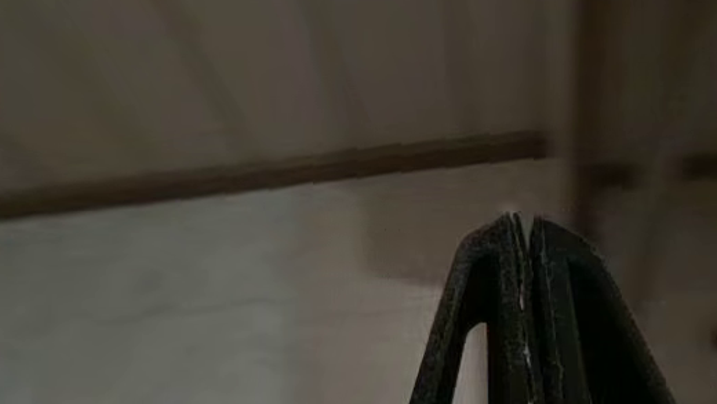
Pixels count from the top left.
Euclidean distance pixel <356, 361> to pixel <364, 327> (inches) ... 1.8
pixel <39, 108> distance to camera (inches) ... 45.3
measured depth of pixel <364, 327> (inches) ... 44.4
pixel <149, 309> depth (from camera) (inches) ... 48.3
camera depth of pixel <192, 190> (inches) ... 51.4
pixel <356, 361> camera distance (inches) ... 43.6
